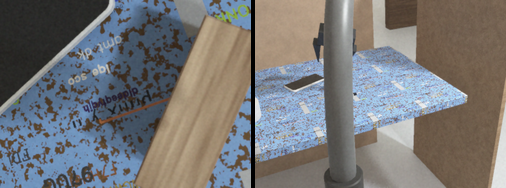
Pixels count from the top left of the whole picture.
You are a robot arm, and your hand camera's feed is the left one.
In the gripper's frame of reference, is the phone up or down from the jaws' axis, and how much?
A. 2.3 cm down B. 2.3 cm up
B
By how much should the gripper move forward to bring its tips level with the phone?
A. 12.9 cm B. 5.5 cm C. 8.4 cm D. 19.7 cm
A
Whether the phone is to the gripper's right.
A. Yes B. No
B
